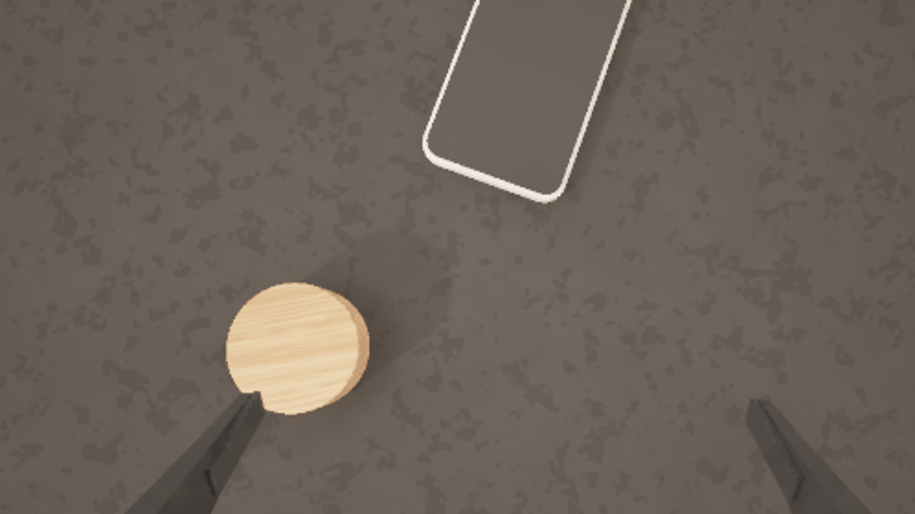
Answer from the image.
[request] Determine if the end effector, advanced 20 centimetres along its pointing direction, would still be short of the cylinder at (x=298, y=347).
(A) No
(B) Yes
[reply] A
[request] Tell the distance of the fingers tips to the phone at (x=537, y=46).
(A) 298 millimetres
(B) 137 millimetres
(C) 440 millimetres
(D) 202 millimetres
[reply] D
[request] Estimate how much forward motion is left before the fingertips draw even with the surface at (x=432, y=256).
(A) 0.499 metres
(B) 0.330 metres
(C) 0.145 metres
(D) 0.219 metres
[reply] C
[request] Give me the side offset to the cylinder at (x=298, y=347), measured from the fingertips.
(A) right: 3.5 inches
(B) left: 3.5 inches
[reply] B
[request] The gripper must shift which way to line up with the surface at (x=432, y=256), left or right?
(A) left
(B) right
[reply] A
